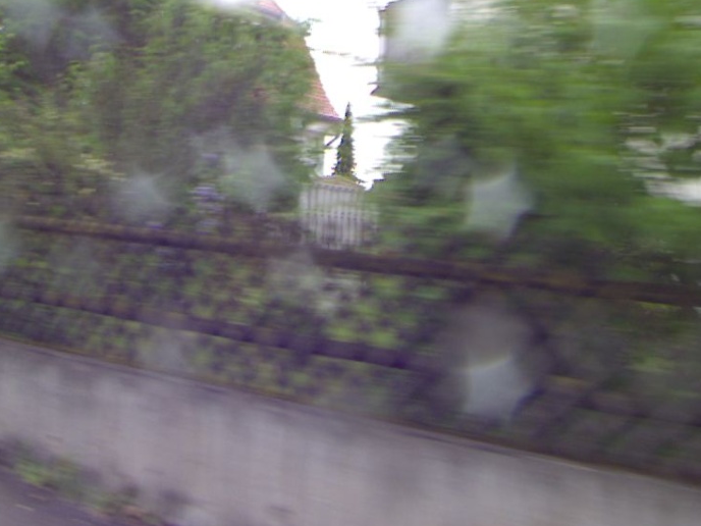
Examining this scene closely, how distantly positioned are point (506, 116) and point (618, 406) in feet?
4.65

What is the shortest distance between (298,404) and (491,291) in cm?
124

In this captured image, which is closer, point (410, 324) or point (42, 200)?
point (410, 324)

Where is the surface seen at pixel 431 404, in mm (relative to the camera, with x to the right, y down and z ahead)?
(315, 547, 4142)

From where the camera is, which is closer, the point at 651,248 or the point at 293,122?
the point at 651,248

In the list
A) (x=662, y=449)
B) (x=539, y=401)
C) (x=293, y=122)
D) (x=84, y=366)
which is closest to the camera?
(x=662, y=449)

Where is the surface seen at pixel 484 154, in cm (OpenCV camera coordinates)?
(59, -47, 467)

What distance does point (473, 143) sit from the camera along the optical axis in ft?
15.5

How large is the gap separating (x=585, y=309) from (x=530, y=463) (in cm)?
60

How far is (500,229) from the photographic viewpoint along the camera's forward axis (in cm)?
460

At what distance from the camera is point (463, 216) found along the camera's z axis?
4.72 meters

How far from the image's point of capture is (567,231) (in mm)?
4091

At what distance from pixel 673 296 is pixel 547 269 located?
0.47 metres

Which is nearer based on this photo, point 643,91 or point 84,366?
point 643,91

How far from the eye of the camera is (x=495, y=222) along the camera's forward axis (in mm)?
4651

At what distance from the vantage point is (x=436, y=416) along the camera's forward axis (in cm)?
422

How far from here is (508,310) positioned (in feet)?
13.1

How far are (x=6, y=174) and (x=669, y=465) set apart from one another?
4.51 metres

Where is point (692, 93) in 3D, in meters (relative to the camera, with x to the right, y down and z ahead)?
(1.16, -0.56, 3.68)

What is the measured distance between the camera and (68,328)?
5.30 m

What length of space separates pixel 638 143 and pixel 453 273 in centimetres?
108

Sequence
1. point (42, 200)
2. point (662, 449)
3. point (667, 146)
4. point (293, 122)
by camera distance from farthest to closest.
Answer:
point (293, 122) → point (42, 200) → point (667, 146) → point (662, 449)

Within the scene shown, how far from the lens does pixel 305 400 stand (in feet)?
16.6
